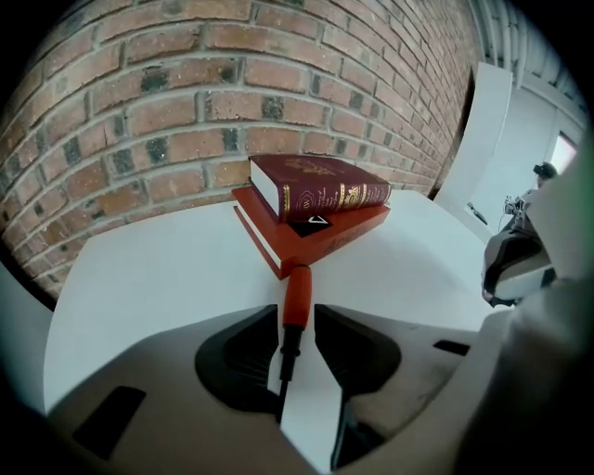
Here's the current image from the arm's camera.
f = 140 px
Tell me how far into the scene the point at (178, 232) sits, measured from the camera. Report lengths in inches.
7.1 inches

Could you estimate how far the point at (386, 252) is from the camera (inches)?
8.1 inches

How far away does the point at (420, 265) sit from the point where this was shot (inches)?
7.7 inches

